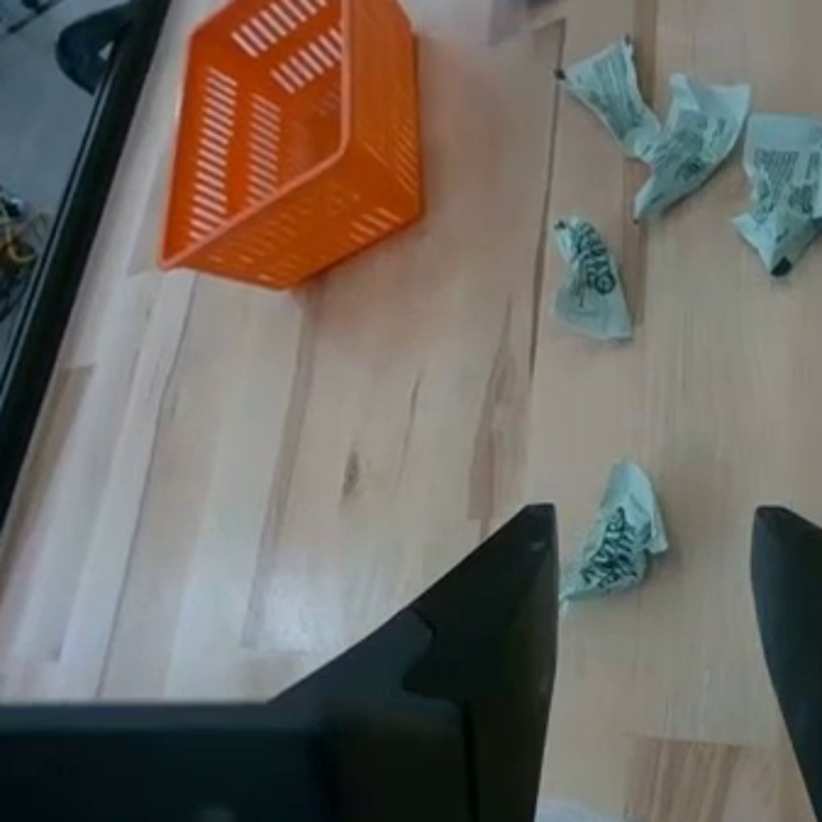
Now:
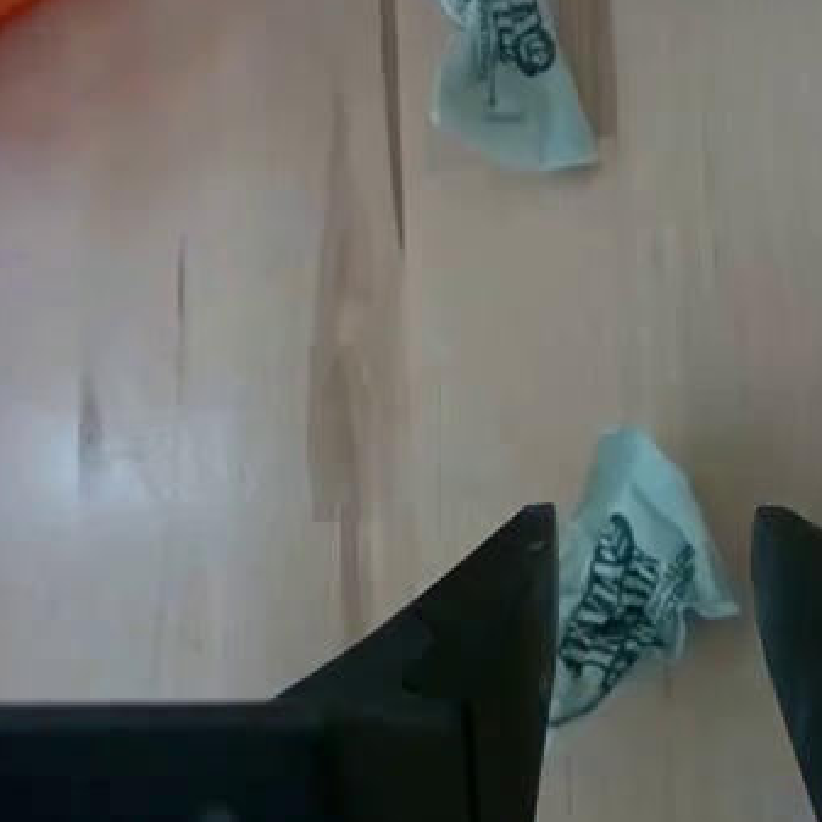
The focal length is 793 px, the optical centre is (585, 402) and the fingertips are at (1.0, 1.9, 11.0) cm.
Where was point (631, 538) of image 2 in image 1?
[624, 518]
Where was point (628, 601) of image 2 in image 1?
[620, 552]
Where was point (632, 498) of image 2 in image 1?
[628, 499]
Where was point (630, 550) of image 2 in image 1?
[624, 524]
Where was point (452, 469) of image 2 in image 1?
[542, 490]
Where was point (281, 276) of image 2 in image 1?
[466, 393]
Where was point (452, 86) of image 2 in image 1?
[561, 297]
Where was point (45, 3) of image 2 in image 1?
[366, 252]
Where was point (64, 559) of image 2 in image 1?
[327, 542]
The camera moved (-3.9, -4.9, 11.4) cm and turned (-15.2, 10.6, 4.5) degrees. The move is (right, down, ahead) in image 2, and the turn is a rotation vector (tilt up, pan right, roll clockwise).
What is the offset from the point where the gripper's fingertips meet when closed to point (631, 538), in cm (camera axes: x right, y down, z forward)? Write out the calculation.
Same point in image 1: (624, 518)
Lens distortion: small
Corrected for the turn = (624, 518) rotated by (15.2, -10.6, -4.5) degrees = (477, 308)
Shift in y = 308 − 538 = -230 px
Pixels from centre = 308 − 402 = -94 px
Depth = (focal length × move down − pixels from centre × move ahead) ÷ shift = (793 × (-4.9) − (-94) × 11.4) ÷ (-230) = (-3885.7 − (-1071.6)) ÷ (-230) = -2814.1 ÷ (-230) = 12.2 cm
Right of the camera = (x − centre x) × depth ÷ focal length = (631 − 585) × 12.2 ÷ 793 = 0.7 cm
Down from the camera = (y − centre y) × depth ÷ focal length = (538 − 402) × 12.2 ÷ 793 = 2.1 cm
Offset = (right, down, depth) − fingertips = (0.7, 2.1, 12.2) − (1.0, 1.9, 11.0) = (-0.3, 0.2, 1.2) cm
If I closed now, would that point be between the fingertips? maybe
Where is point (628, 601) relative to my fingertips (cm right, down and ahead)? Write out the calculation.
Same point in image 1: (620, 552)
Lens distortion: small
Corrected for the turn = (620, 552) rotated by (15.2, -10.6, -4.5) degrees = (476, 342)
Shift in y = 342 − 601 = -259 px
Pixels from centre = 342 − 402 = -60 px
Depth = (focal length × move down − pixels from centre × move ahead) ÷ shift = (793 × (-4.9) − (-60) × 11.4) ÷ (-259) = (-3885.7 − (-684)) ÷ (-259) = -3201.7 ÷ (-259) = 12.4 cm
Right of the camera = (x − centre x) × depth ÷ focal length = (628 − 585) × 12.4 ÷ 793 = 0.7 cm
Down from the camera = (y − centre y) × depth ÷ focal length = (601 − 402) × 12.4 ÷ 793 = 3.1 cm
Offset = (right, down, depth) − fingertips = (0.7, 3.1, 12.4) − (1.0, 1.9, 11.0) = (-0.3, 1.2, 1.4) cm
If I closed now, would that point be between the fingertips? maybe
